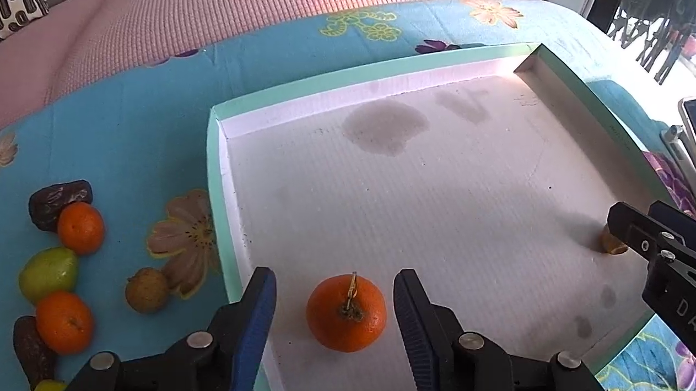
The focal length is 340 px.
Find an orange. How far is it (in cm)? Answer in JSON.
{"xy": [345, 309], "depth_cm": 13.6}
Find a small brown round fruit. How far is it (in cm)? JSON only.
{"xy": [146, 292], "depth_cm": 15.7}
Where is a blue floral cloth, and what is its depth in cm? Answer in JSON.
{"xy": [131, 133], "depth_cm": 24.6}
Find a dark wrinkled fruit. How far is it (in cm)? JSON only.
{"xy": [45, 205], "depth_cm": 17.7}
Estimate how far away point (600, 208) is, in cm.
18.8
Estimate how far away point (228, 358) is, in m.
0.072
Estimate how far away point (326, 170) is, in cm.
21.4
